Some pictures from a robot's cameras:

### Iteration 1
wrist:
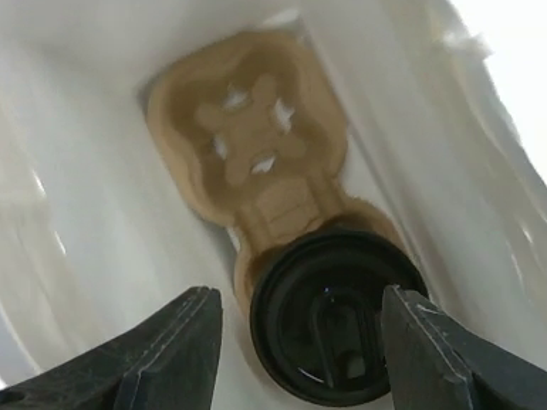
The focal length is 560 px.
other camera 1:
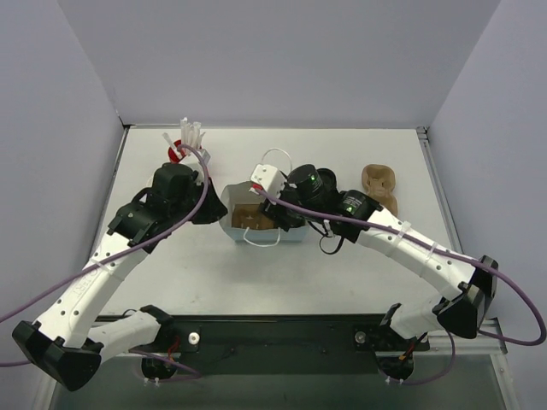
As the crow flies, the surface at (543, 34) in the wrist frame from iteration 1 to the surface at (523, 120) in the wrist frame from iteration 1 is 8 centimetres.
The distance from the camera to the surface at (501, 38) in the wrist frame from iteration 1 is 45 centimetres.

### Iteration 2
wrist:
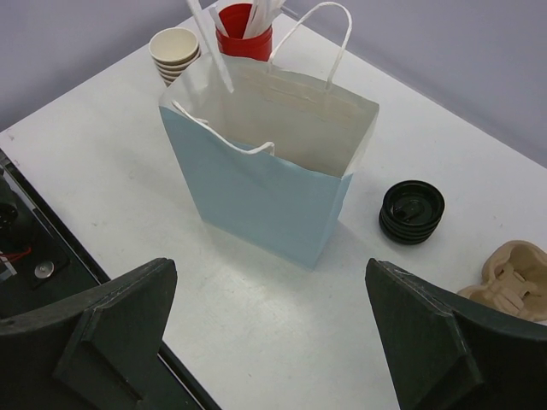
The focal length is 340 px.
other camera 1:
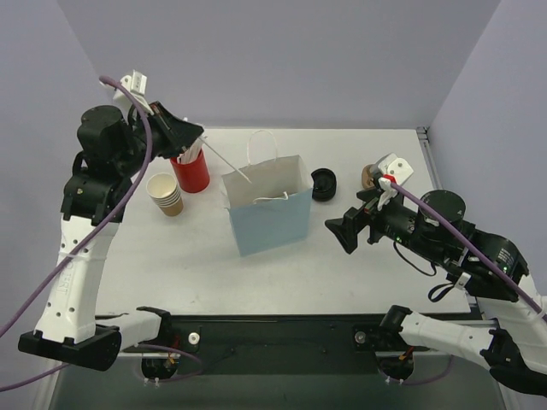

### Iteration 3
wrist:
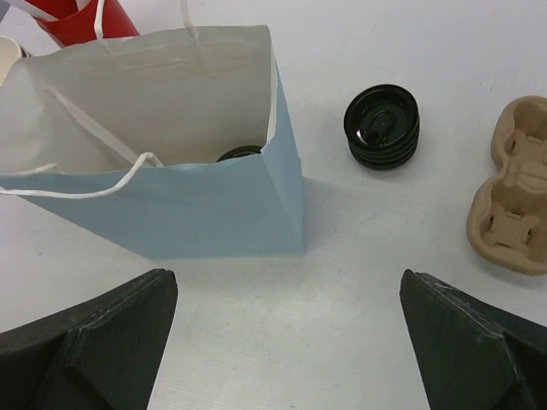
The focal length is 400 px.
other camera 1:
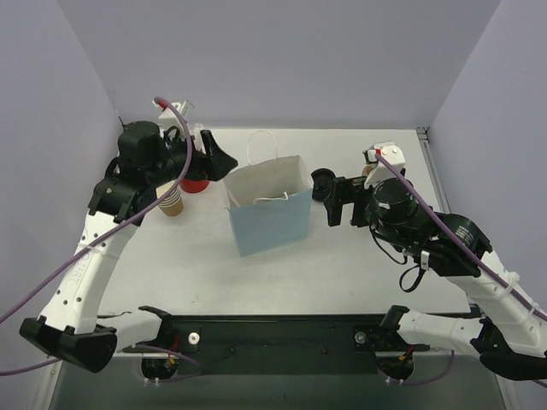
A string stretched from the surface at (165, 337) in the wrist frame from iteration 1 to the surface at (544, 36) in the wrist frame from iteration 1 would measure 46 centimetres.
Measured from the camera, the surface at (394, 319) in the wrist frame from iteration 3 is 46 centimetres away.
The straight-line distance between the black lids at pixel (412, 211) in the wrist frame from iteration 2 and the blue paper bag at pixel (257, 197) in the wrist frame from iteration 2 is 27 centimetres.
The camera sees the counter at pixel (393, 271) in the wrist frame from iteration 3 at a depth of 48 centimetres.
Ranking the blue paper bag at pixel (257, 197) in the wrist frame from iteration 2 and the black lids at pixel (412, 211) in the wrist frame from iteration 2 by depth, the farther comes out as the black lids.
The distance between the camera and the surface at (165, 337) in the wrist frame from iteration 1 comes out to 12 centimetres.
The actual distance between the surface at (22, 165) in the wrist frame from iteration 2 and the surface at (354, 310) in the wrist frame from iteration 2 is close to 67 centimetres.
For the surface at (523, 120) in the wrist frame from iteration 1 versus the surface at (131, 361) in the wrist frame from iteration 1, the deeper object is the surface at (523, 120) in the wrist frame from iteration 1.
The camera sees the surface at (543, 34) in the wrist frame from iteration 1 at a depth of 46 centimetres.
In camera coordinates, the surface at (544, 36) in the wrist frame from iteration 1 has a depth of 46 centimetres.
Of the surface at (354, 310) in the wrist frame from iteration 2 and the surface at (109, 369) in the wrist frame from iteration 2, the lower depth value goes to the surface at (109, 369) in the wrist frame from iteration 2.
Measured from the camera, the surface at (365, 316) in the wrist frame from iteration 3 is 47 centimetres away.
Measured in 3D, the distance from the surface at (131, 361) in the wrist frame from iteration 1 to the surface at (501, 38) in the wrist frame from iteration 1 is 44 centimetres.
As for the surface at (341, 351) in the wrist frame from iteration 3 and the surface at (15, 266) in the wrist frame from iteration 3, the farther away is the surface at (15, 266) in the wrist frame from iteration 3.
